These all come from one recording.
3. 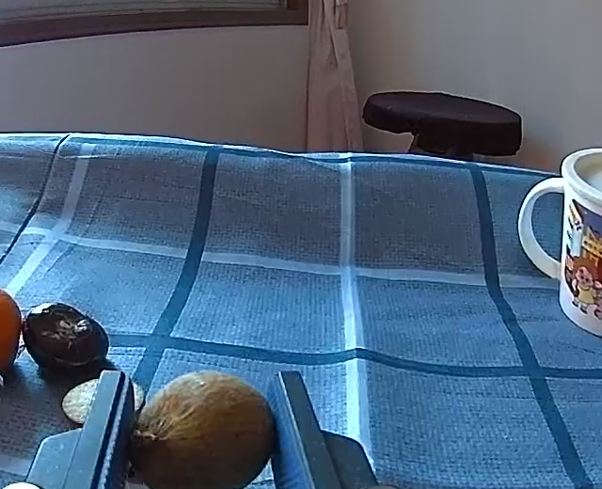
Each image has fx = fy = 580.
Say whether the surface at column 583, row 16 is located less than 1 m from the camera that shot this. No.
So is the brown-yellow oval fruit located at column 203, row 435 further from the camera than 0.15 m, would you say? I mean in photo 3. No.
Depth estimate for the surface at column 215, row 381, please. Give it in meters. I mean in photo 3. 0.108 m.
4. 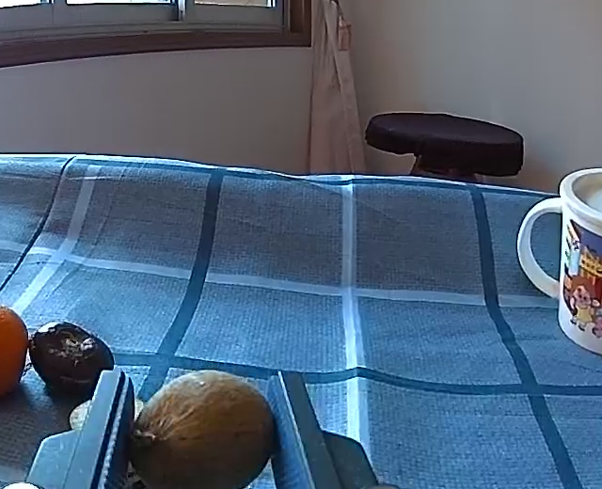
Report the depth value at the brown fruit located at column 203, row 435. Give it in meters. 0.099 m.
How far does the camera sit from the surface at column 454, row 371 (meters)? 0.315 m.
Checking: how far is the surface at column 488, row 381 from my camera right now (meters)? 0.307 m.
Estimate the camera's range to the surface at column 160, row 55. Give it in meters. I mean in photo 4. 1.693 m.
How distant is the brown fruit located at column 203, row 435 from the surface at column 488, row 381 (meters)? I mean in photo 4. 0.246 m.
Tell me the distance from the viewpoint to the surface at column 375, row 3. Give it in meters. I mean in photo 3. 2.431 m.
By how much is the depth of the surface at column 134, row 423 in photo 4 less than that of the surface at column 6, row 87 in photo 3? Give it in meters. 1.161 m.
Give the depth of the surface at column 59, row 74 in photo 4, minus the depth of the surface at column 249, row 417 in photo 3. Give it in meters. 1.292 m.
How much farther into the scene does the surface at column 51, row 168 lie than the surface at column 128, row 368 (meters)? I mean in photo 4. 0.160 m.
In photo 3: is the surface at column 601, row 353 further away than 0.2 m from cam Yes.
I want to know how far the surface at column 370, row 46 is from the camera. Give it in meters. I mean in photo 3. 2.516 m.
